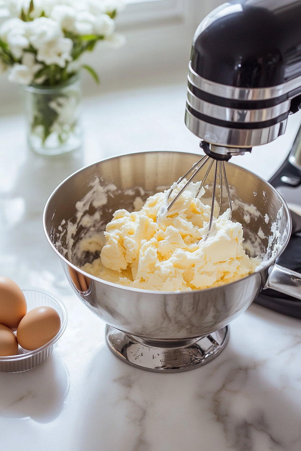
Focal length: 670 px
Question: Which is farther from the spot the photo was taken from, the chrome band on mixer near (235, 111) or the glass vase?
[A] the glass vase [B] the chrome band on mixer
Answer: [A]

Question: Where along the depth axis is the bowl rim near (153, 291), counting from the camera?
[A] 184 mm [B] 629 mm [C] 340 mm [D] 1165 mm
Answer: [B]

Question: Work out how far the brown egg near (38, 328) is from the camera's viewpoint.
[A] 1025 mm [B] 691 mm
Answer: [B]

Question: Which of the spot at (81, 144) and the spot at (7, 356) is the camera farther from?
[A] the spot at (81, 144) [B] the spot at (7, 356)
Answer: [A]

Question: Depth comparison between the spot at (130, 201) and the stainless steel bowl base near (166, 351): which is farther?
[A] the spot at (130, 201) [B] the stainless steel bowl base near (166, 351)
Answer: [A]

Question: Where along the depth axis is the spot at (102, 192), counting from the camera?
[A] 294 mm [B] 808 mm [C] 1340 mm [D] 487 mm
Answer: [B]

